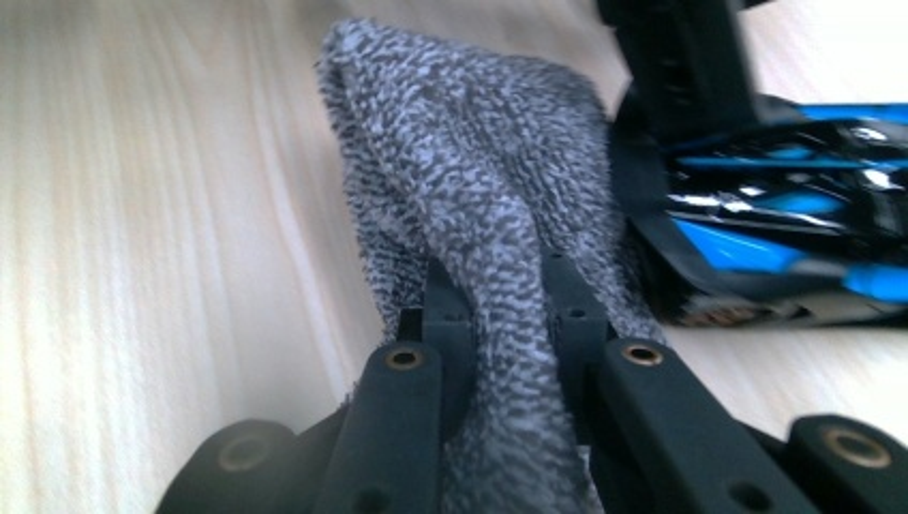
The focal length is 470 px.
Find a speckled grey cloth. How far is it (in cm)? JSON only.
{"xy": [472, 150], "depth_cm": 9.2}
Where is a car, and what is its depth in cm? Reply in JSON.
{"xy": [774, 225], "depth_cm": 11.6}
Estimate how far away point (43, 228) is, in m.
0.132
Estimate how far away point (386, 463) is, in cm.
5.0
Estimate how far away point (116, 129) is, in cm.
14.7
